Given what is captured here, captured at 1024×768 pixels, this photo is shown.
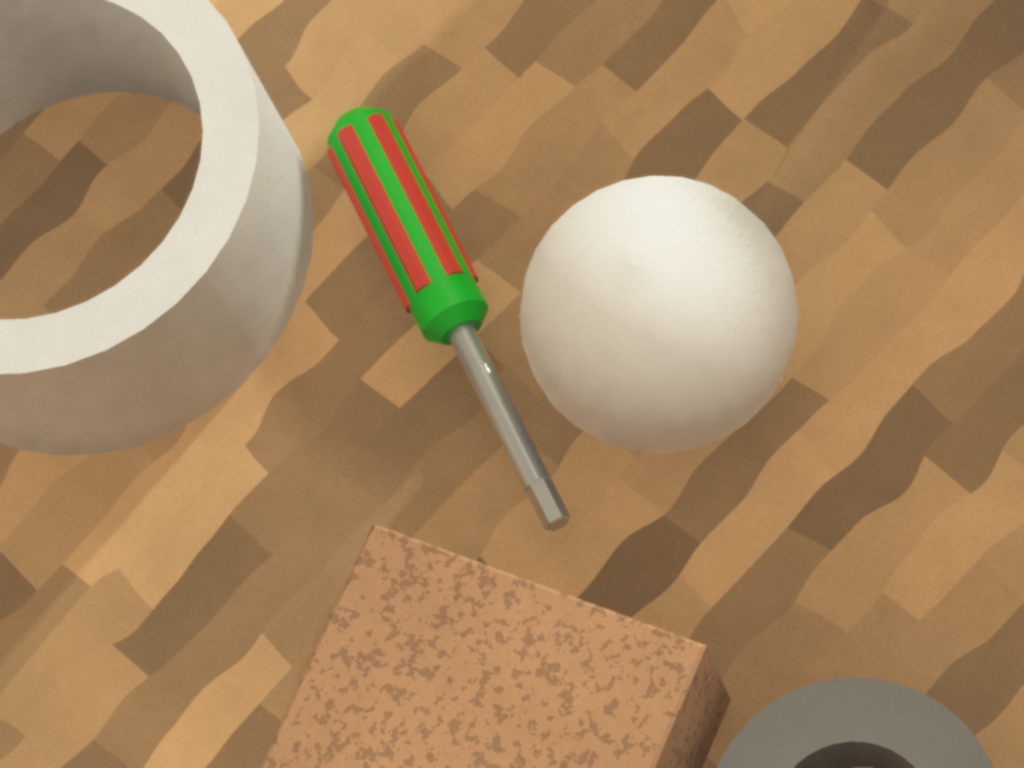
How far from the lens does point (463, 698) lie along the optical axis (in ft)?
2.12

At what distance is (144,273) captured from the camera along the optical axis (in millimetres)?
684

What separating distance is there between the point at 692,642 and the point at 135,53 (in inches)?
7.58

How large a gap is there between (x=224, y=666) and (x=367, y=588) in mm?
56

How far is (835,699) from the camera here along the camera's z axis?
65.4 cm

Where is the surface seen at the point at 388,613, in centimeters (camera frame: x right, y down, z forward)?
(-2.4, 4.5, 65.6)

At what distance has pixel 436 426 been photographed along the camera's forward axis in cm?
71.2

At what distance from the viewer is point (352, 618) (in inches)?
25.88

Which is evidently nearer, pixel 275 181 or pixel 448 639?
pixel 448 639

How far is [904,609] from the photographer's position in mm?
678

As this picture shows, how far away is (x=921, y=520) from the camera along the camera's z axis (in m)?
0.69

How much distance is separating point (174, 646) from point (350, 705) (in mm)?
68

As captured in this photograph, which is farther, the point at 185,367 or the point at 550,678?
the point at 185,367

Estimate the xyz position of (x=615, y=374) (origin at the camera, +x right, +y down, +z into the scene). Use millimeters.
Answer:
(20, -2, 657)

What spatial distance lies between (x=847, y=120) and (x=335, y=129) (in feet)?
0.36

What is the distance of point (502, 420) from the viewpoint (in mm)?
698

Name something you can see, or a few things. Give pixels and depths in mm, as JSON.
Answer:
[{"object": "screwdriver", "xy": [432, 275], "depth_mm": 708}]
